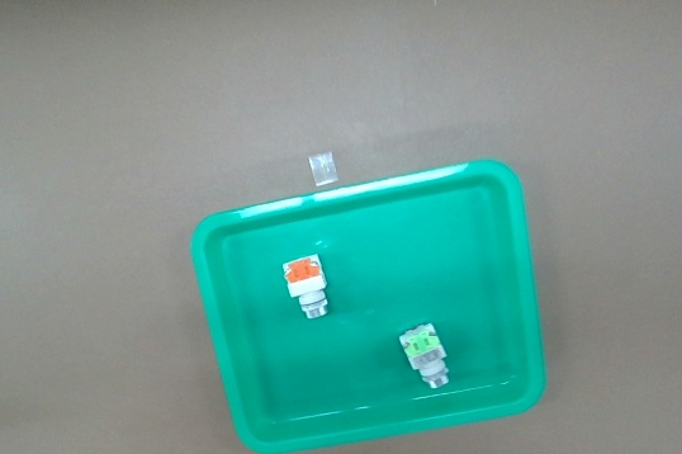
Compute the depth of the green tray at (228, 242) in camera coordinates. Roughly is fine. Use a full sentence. The green tray at (228, 242) lies at roughly 20 inches from the camera.
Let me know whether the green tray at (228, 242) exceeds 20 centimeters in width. Yes.
